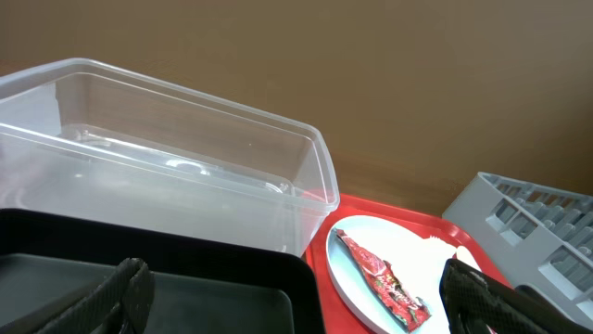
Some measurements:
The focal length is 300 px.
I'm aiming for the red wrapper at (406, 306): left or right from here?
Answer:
right
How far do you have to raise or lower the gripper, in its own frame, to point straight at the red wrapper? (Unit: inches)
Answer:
7.6 inches down
